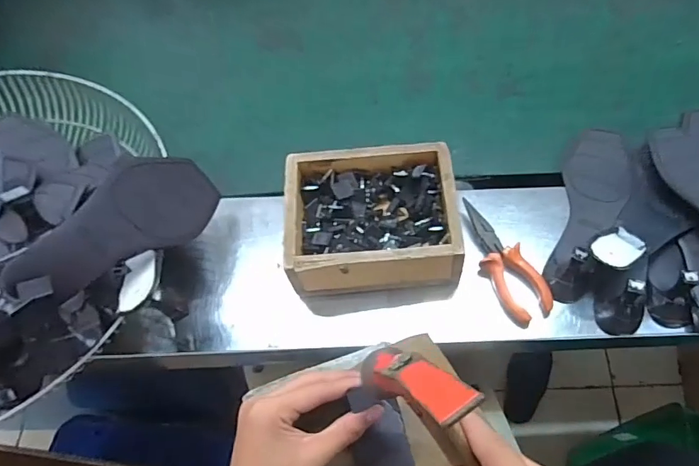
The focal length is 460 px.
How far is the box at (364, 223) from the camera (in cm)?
50.9
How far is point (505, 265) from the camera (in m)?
0.499
